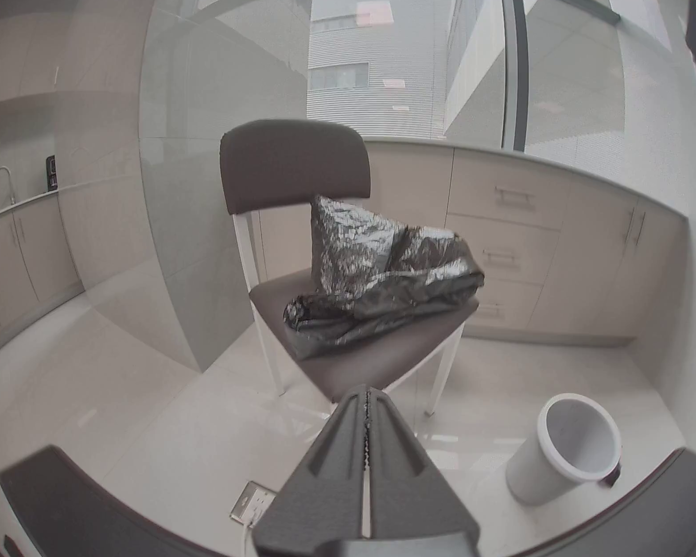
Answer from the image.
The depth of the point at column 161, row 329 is 731 mm.
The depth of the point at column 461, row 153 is 632 mm.
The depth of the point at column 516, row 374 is 753 mm.
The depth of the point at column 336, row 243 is 414 mm.
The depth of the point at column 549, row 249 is 663 mm.
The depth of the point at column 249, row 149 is 404 mm.
